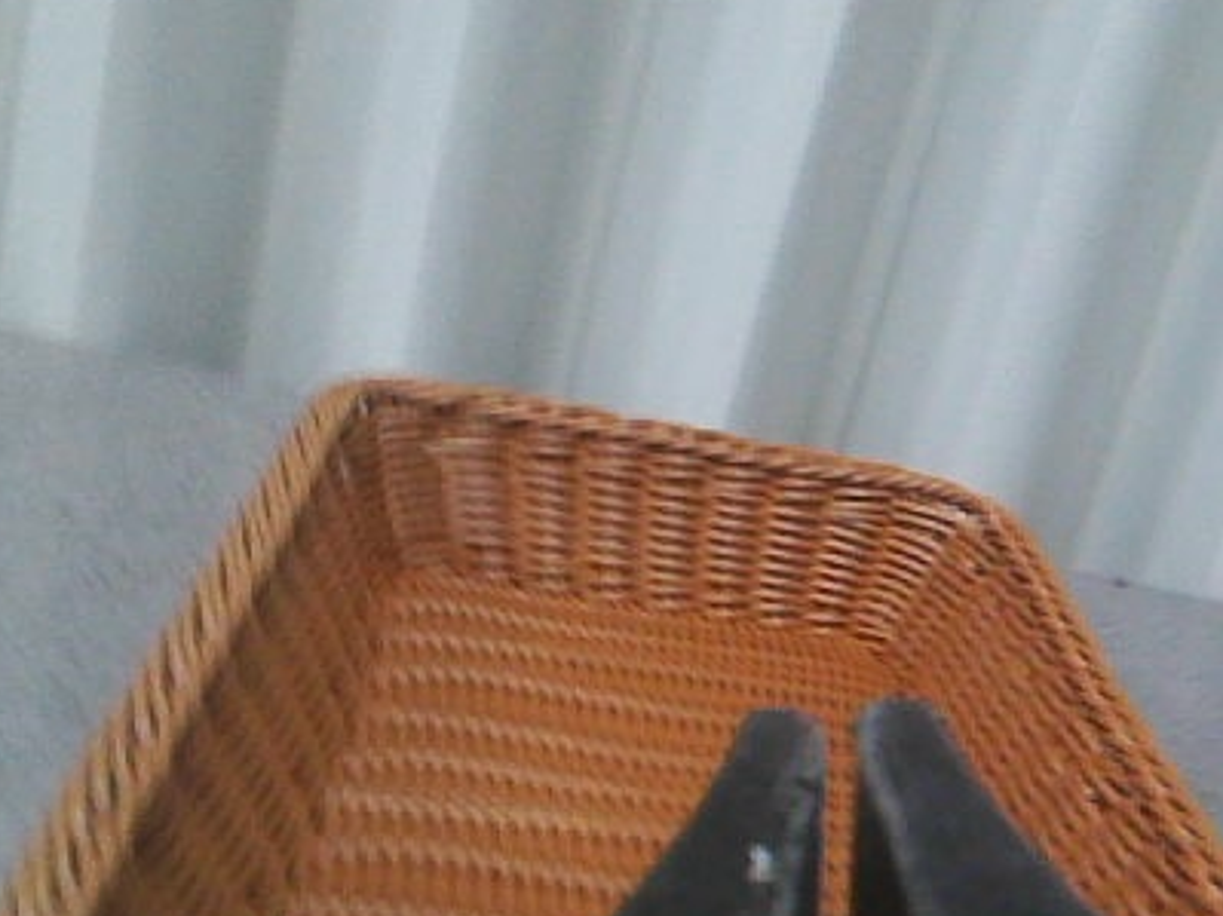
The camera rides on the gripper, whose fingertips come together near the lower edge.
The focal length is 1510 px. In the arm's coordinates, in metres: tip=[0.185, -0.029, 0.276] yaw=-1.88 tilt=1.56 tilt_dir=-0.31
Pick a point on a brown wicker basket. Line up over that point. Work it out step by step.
Brown wicker basket: at (225, 706)
Where the gripper would land: below the picture
Offset right in the picture ≈ -0.092 m
Offset up in the picture ≈ 0.186 m
Picture right, in the arm's axes = (cos(yaw), sin(yaw)) = (cos(-1.88), sin(-1.88)) = (-0.304, -0.953)
Picture up, in the arm's axes = (-sin(yaw), cos(yaw)) = (0.953, -0.304)
Move = offset right × picture right + offset up × picture up = -0.092 × (-0.304, -0.953) + 0.186 × (0.953, -0.304) = (0.205, 0.031) m
New position = tip + move = (0.185, -0.029) + (0.205, 0.031) = (0.390, 0.002) m
Distance to move = √(0.205² + 0.031²) = 0.207 m
Lined up before the move (within 0.02 m)? 0.207 ≥ 0.02, so no
